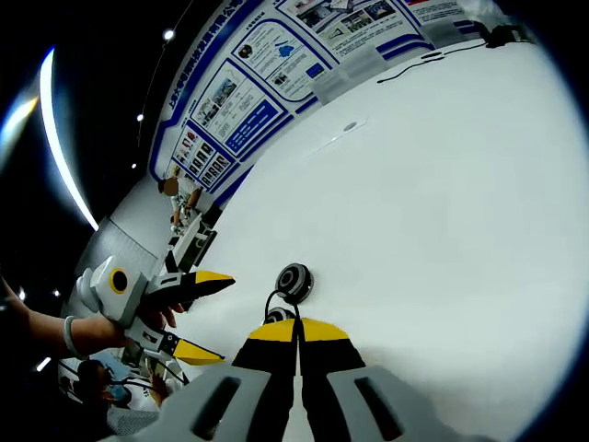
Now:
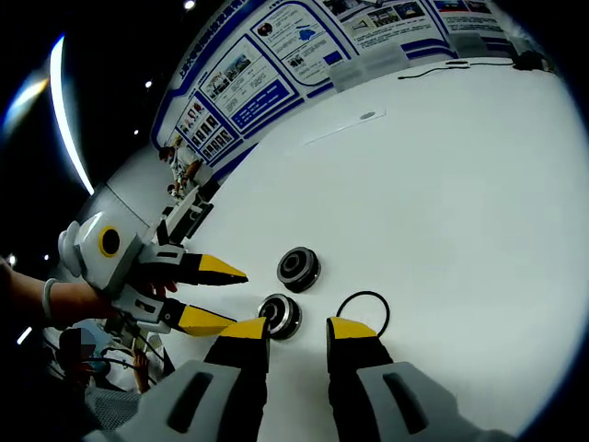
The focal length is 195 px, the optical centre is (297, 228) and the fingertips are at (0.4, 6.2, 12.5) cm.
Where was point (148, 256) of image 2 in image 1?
[153, 287]
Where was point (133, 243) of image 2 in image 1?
[139, 281]
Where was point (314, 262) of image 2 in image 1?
[306, 276]
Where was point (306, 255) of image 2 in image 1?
[298, 270]
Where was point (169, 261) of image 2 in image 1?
[171, 285]
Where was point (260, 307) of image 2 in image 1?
[263, 320]
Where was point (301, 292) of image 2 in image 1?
[297, 304]
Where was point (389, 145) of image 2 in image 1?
[372, 153]
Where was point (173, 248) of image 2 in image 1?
[174, 274]
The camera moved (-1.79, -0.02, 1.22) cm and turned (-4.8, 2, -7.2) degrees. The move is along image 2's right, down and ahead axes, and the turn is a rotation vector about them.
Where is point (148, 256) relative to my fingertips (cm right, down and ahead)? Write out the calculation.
Same point in image 1: (153, 287)
Lens distortion: too large to triangulate
Depth ~ 16.0 cm
Right of the camera ~ -15.8 cm
Down from the camera ~ 3.0 cm
From the fingertips = (right, down, depth) - fingertips = (-15.8, 3.0, 16.0) - (0.4, 6.2, 12.5) = (-16.2, -3.2, 3.5) cm
Between the fingers? no
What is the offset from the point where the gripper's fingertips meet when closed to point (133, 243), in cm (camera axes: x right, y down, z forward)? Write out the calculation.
Same point in image 1: (139, 281)
Lens distortion: too large to triangulate
Depth ~ 15.0 cm
Right of the camera ~ -17.2 cm
Down from the camera ~ 1.6 cm
From the fingertips = (right, down, depth) - fingertips = (-17.2, 1.6, 15.0) - (0.4, 6.2, 12.5) = (-17.6, -4.6, 2.5) cm
Between the fingers? no
